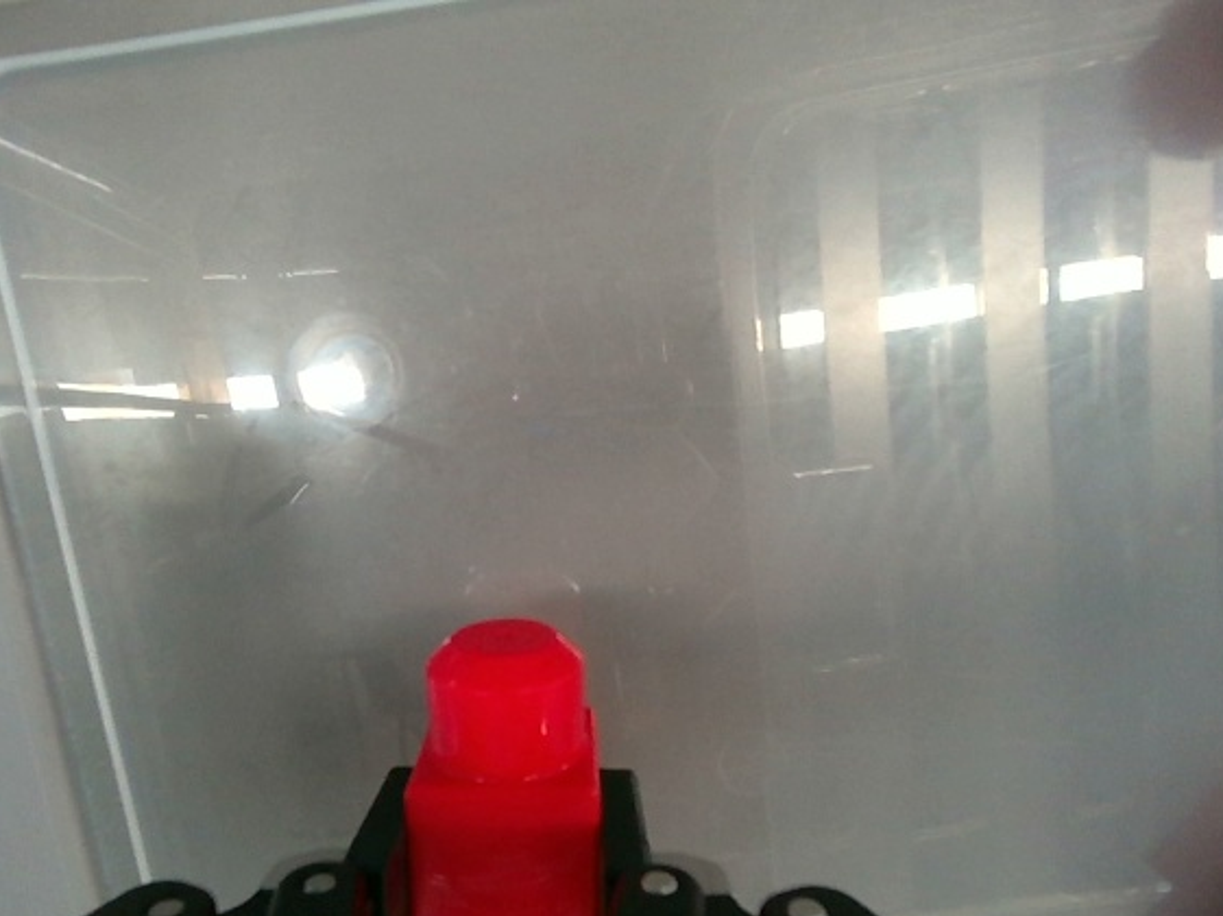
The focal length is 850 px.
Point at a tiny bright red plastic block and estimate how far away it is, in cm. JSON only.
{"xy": [504, 779], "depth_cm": 13.5}
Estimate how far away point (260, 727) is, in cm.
17.7
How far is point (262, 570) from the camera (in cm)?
17.1
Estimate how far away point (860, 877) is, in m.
0.179
